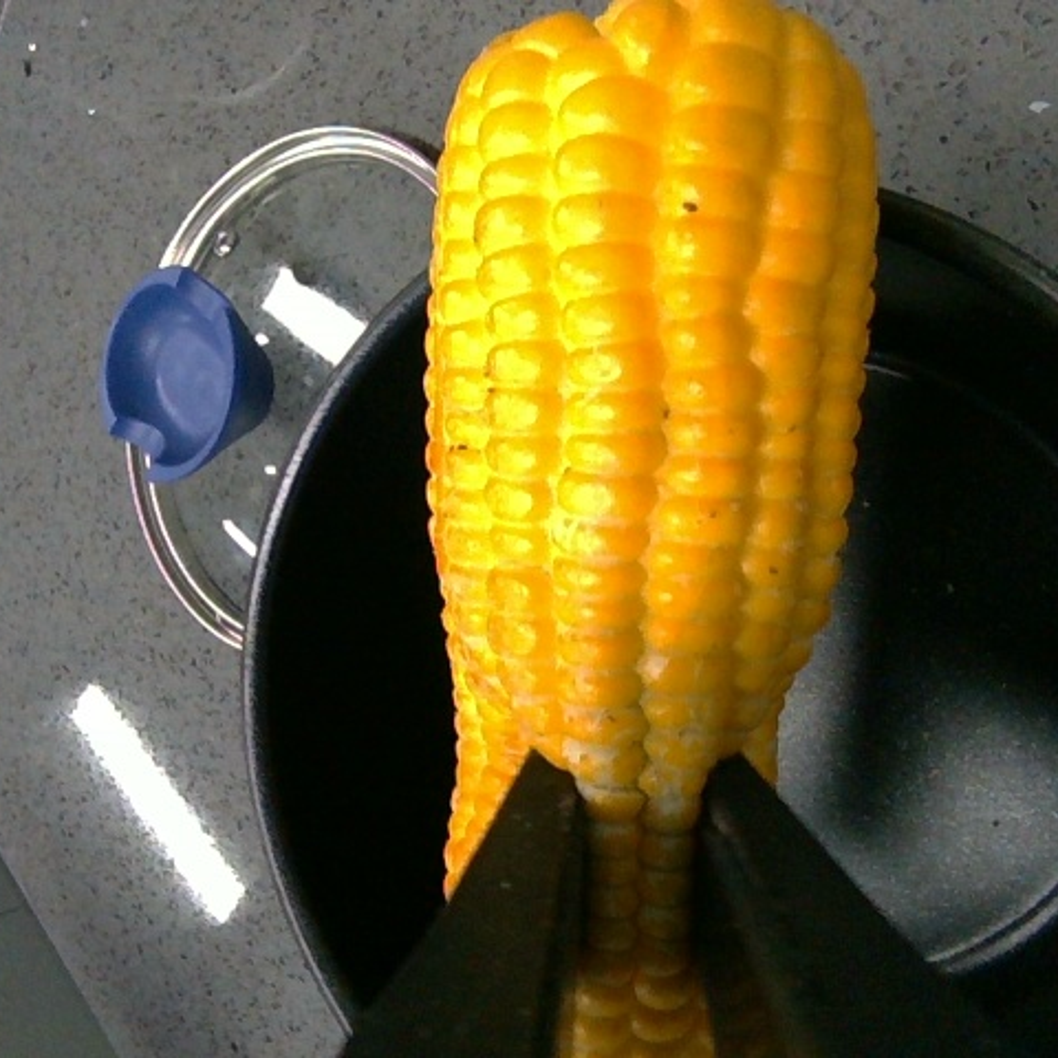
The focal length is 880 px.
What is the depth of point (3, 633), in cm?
39.4
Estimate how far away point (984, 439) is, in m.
0.18
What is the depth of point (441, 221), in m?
0.10
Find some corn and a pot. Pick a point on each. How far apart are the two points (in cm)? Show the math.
Corn: pixel (651, 307), depth ~ 8.1 cm
Pot: pixel (1008, 732), depth ~ 18.0 cm
Offset in the image plane ~ 10.7 cm
Depth offset = 18.0 - 8.1 = 9.9 cm
Total distance = sqrt(offset in the image plane**2 + depth offset**2) = sqrt(10.7**2 + 9.9**2) = 14.6 cm
